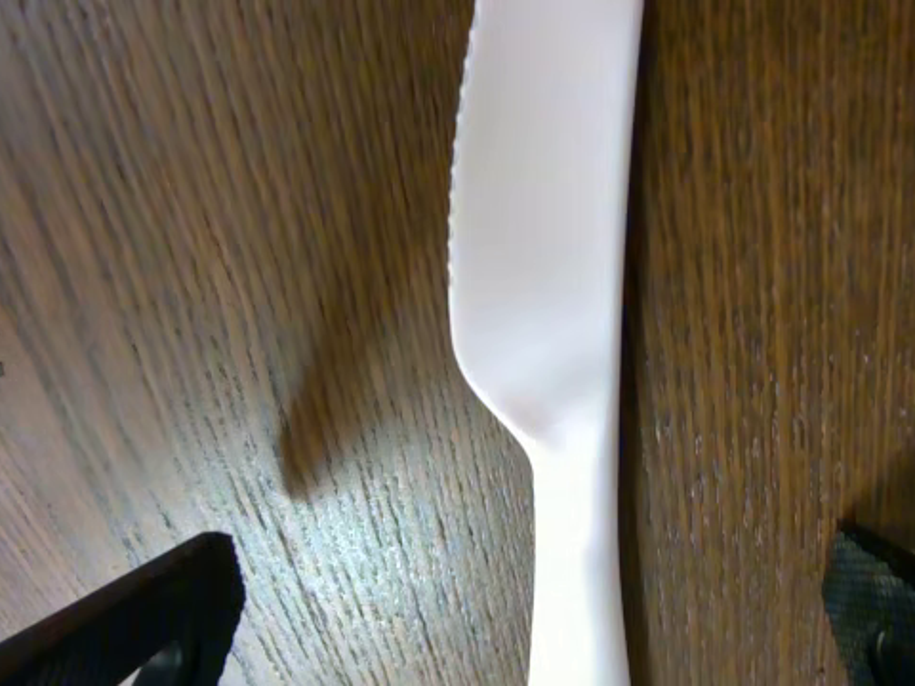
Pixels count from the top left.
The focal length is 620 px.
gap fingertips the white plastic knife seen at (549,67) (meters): 0.070
